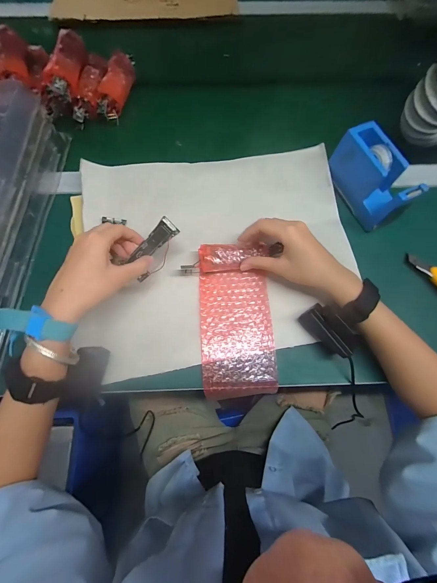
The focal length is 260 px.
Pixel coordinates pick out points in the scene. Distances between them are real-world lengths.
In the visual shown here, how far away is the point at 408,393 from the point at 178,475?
38.0 cm

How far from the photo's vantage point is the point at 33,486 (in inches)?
10.28

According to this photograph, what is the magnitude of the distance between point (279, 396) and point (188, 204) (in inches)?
17.17

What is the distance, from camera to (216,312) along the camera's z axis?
35.5cm

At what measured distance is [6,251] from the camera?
346mm

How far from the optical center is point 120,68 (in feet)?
1.514

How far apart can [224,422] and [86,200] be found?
1.749 ft

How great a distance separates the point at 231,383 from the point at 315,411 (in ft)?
1.000

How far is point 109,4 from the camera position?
558 millimetres

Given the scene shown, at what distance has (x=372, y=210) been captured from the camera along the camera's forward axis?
381 mm

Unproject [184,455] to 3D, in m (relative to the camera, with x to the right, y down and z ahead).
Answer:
(-0.062, 0.303, 0.485)

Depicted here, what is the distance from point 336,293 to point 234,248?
5.64 inches

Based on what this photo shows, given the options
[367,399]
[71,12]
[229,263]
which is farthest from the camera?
[367,399]

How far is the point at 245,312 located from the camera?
35.5cm

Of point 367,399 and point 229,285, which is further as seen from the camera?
point 367,399

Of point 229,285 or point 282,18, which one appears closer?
point 229,285

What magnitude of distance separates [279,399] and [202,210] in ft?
1.386

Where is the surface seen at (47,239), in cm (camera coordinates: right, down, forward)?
(-26.5, -8.0, 40.8)

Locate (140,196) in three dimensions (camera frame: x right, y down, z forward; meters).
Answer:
(-0.122, -0.149, 0.410)

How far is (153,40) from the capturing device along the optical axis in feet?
1.946

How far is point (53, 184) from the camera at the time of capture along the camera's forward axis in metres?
0.419

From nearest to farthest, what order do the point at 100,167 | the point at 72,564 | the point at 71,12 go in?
the point at 72,564 → the point at 100,167 → the point at 71,12

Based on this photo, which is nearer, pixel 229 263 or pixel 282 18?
pixel 229 263
